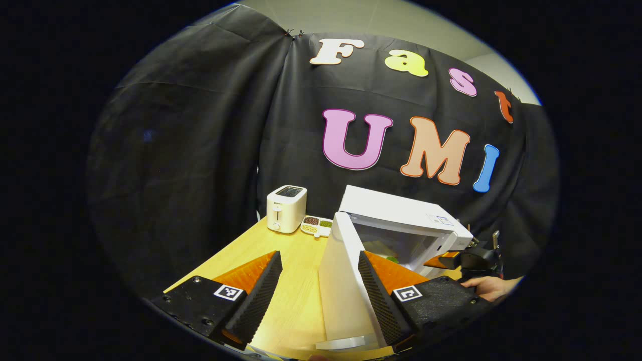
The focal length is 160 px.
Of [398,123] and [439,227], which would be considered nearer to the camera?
[439,227]

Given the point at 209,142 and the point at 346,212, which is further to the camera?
the point at 209,142

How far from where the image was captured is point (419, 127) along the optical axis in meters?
0.562

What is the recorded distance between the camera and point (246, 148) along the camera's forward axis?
650mm

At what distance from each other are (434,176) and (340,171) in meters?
0.438

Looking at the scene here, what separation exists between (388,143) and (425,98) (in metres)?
0.332

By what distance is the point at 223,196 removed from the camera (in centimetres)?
59.8

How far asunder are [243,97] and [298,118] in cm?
28.6

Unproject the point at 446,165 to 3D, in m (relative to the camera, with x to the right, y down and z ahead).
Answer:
(0.569, -0.095, 0.561)

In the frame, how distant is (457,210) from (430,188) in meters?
0.230

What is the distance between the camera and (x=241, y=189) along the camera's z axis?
68.3 cm

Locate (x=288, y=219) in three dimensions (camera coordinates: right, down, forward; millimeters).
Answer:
(-112, 138, 526)

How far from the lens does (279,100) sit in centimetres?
67.2

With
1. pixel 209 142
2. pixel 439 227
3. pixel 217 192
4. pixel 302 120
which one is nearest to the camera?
pixel 439 227

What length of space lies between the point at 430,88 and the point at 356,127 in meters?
0.465

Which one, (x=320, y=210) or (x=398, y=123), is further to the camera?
(x=320, y=210)

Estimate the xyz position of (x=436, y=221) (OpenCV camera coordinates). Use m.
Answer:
(0.303, 0.113, 0.331)

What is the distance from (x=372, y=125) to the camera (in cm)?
62.0

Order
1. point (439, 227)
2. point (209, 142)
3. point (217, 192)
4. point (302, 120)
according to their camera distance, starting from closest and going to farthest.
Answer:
1. point (439, 227)
2. point (209, 142)
3. point (217, 192)
4. point (302, 120)

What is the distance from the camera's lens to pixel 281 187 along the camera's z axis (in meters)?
0.654

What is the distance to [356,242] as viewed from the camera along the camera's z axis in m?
0.231

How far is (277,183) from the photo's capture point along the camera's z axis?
784 millimetres

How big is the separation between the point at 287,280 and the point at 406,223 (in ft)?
1.079
